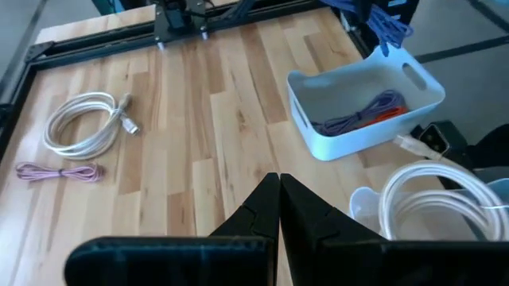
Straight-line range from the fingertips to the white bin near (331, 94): 389 millimetres.
